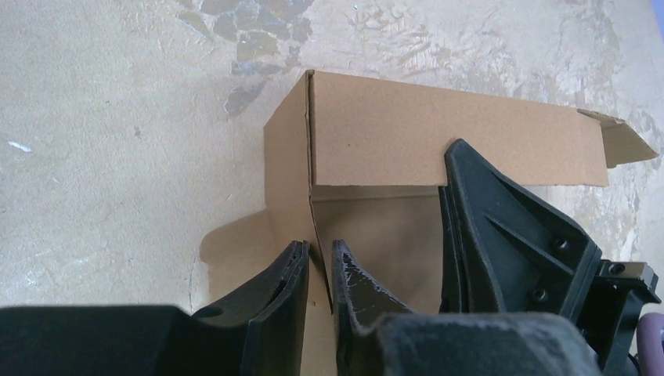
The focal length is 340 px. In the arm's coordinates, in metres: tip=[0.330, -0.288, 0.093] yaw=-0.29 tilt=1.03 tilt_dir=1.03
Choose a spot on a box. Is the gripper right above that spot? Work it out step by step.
Box: at (360, 132)
Where the gripper would land: (278, 246)
Gap right in the picture ≈ 0.013 m
Gap up in the picture ≈ 0.050 m
Picture right, in the arm's axes = (cos(yaw), sin(yaw)) = (cos(-0.29), sin(-0.29)) = (0.958, -0.286)
Picture up, in the arm's axes = (-sin(yaw), cos(yaw)) = (0.286, 0.958)
Move = gap right × picture right + gap up × picture up = 0.013 × (0.958, -0.286) + 0.050 × (0.286, 0.958) = (0.027, 0.044) m
New position = tip + move = (0.330, -0.288) + (0.027, 0.044) = (0.357, -0.244) m
Length of the move = √(0.027² + 0.044²) = 0.052 m
Lined up (within 0.02 m)? 0.052 ≥ 0.02, so no
